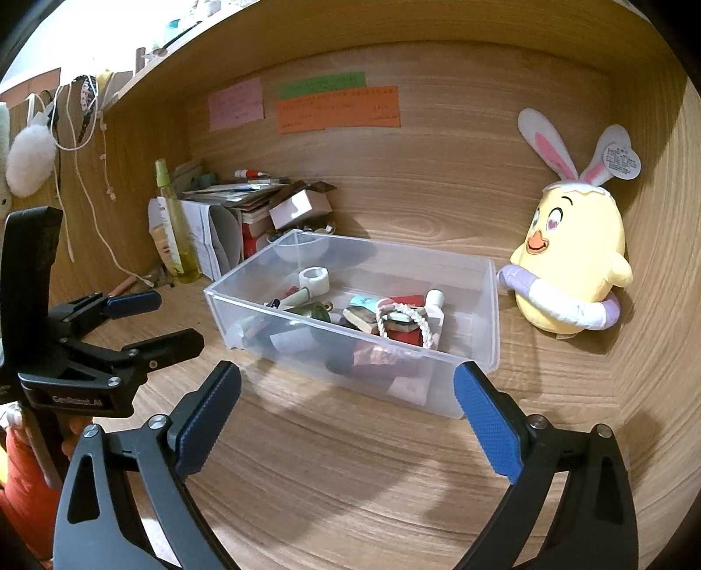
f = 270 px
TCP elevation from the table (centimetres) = 9.8
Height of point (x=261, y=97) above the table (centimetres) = 29.3
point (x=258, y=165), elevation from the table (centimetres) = 16.2
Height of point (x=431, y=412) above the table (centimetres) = 0.0
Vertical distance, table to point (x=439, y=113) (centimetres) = 23.4
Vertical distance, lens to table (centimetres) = 19.9
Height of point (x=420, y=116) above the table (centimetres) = 22.8
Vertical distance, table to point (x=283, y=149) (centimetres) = 18.6
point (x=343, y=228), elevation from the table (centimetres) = 4.4
